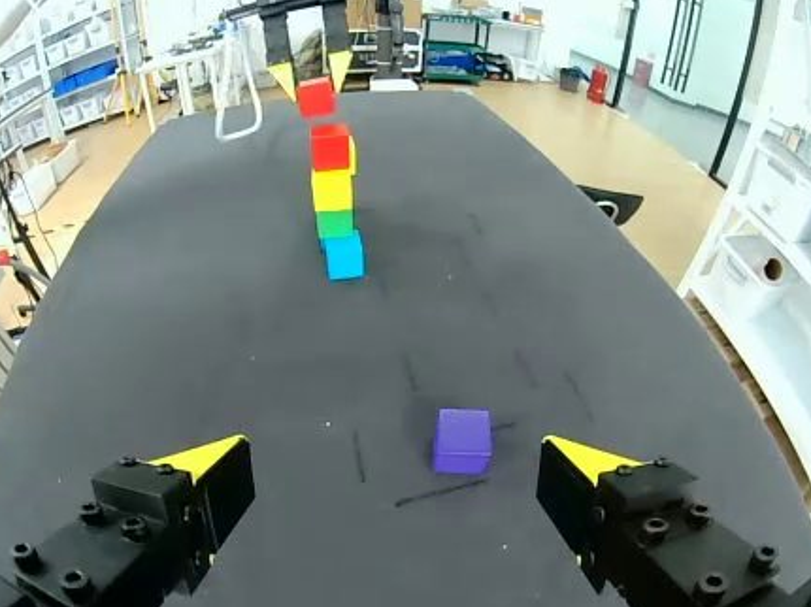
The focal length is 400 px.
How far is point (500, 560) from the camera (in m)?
0.18
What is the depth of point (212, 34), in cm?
210.7
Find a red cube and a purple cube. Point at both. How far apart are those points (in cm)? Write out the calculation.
Red cube: pixel (315, 95), depth ≈ 28.7 cm
Purple cube: pixel (463, 430), depth ≈ 21.2 cm
Gap across the image ≈ 26.3 cm
Depth gap = 28.7 − 21.2 = 7.5 cm
Total distance = √(gap across the image² + depth gap²) = √(26.3² + 7.5²) = 27.3 cm
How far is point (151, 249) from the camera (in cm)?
36.7
